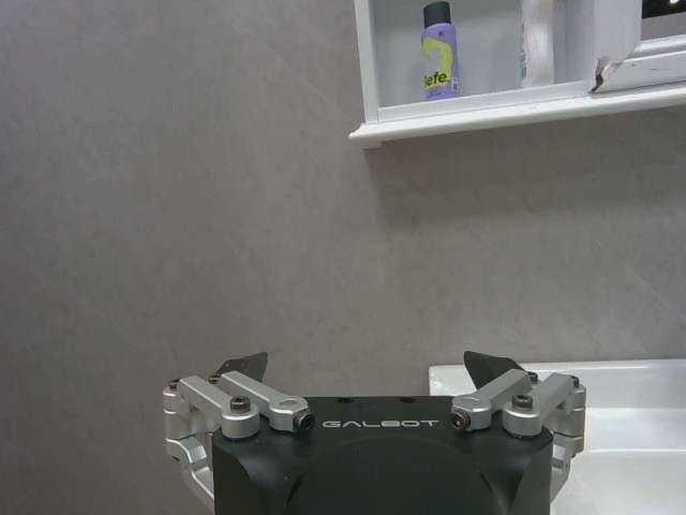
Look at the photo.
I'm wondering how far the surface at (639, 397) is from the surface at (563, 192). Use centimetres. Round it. Close to 33 cm.
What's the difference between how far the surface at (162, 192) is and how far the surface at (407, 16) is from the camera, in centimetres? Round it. About 13 cm.
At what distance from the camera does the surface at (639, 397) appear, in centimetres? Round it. Roughly 63 cm.
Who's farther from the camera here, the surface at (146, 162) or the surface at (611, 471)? The surface at (146, 162) is the farther one.
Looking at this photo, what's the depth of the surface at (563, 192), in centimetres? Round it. The surface at (563, 192) sits about 62 cm away.
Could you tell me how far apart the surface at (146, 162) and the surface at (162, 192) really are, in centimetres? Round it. Just about 6 cm.
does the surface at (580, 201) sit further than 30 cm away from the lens Yes
